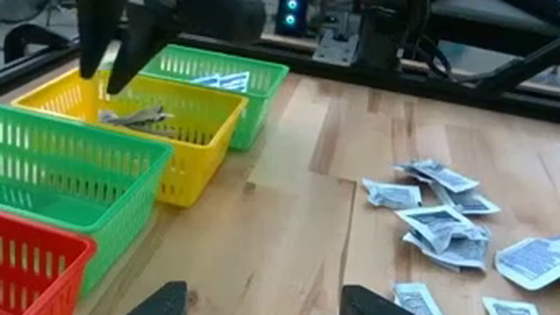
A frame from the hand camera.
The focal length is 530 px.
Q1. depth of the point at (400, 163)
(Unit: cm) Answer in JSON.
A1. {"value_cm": 52.7}

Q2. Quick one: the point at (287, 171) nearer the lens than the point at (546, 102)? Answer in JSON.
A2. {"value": true}

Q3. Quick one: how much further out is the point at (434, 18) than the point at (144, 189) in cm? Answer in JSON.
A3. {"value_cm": 75.6}

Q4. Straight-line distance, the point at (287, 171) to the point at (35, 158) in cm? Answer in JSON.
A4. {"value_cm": 20.8}

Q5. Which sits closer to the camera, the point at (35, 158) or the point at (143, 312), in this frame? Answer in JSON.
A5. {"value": "point at (143, 312)"}

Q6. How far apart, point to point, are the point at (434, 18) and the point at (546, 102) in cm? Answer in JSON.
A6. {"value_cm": 39.3}

